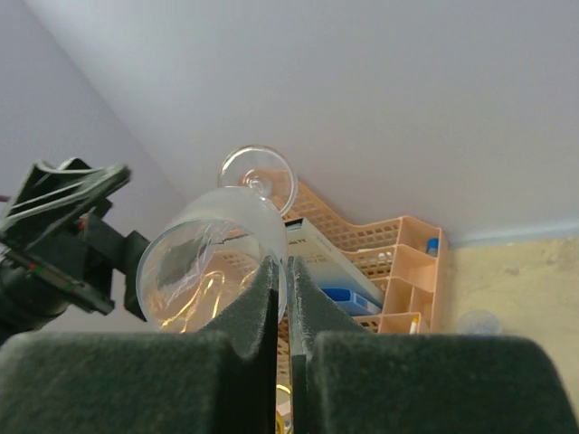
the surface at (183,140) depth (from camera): 91 cm
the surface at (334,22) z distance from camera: 61 cm
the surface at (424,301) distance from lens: 65 cm
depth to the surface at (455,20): 54 cm
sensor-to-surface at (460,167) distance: 68 cm
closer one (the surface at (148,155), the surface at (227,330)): the surface at (227,330)
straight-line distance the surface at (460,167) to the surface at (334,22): 32 cm
